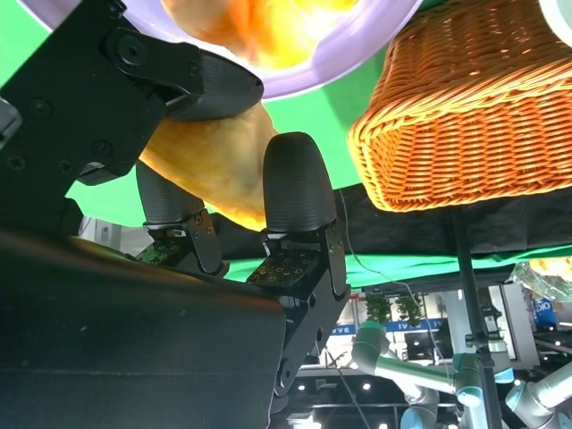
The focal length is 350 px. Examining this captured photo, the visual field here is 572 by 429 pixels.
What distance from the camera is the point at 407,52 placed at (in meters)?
0.22

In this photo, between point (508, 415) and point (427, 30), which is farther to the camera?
point (508, 415)

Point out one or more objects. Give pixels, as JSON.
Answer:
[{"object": "bread", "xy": [214, 165]}]

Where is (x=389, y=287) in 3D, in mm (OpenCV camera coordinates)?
(336, 251, 1182)

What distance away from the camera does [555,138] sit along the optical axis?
0.31 meters

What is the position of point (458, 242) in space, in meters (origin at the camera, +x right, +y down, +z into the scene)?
(0.365, 0.063, 0.749)

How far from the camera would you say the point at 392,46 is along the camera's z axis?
23.5cm

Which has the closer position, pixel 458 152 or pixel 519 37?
pixel 519 37

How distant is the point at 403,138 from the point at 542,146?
12.3 centimetres

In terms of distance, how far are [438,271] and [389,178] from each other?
652mm

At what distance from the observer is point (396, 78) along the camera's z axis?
0.694 ft

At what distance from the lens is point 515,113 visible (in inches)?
12.54

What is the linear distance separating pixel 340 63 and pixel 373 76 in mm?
53

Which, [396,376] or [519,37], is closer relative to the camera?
[519,37]

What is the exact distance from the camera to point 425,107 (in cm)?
18.7

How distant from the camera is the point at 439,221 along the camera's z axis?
2.558 ft

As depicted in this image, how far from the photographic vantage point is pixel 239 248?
818mm

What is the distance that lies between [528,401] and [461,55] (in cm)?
156.8
